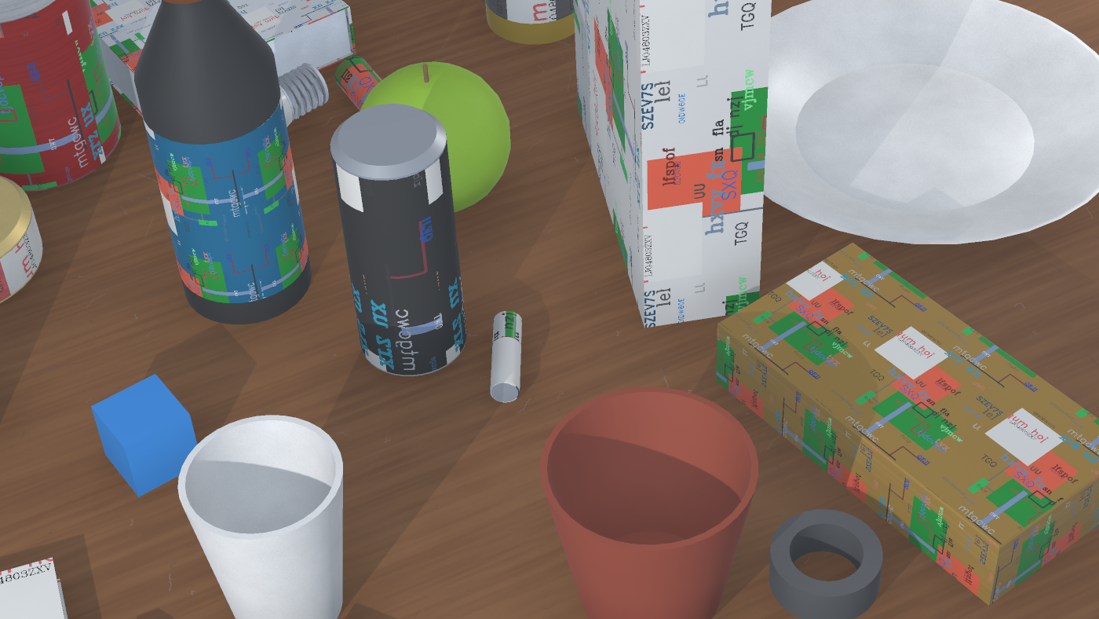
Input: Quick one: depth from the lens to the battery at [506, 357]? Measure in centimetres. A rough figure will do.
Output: 95 centimeters
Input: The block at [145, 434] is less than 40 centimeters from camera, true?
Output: no
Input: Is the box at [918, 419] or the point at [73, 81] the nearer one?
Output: the box at [918, 419]
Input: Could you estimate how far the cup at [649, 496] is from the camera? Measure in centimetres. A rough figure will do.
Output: 87 centimeters
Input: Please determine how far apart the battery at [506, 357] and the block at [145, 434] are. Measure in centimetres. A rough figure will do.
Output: 18 centimeters
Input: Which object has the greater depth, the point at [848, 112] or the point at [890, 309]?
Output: the point at [848, 112]
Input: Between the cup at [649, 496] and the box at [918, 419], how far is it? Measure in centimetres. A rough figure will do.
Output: 13 centimeters
